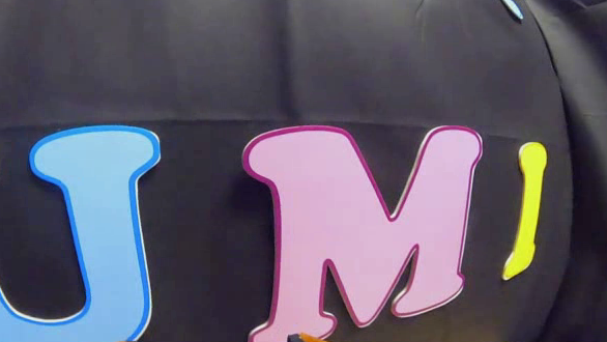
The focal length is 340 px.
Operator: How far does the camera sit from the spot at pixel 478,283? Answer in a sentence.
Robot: I'd estimate 496 mm.
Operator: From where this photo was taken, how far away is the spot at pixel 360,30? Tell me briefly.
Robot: About 380 mm from the camera.
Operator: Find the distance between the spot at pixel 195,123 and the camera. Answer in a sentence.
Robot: That's 299 mm.
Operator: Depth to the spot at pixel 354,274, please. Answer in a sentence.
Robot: It's roughly 383 mm from the lens.
